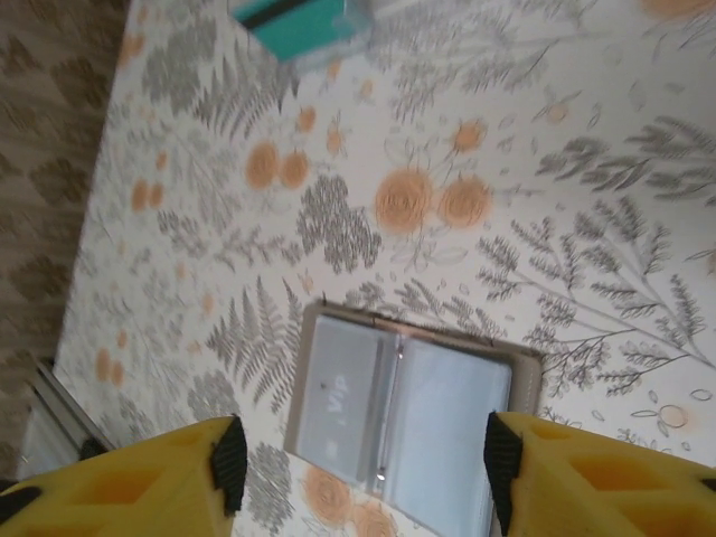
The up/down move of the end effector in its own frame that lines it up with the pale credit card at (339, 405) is 5 inches down.
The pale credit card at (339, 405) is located 7 inches from the end effector's fingertips.
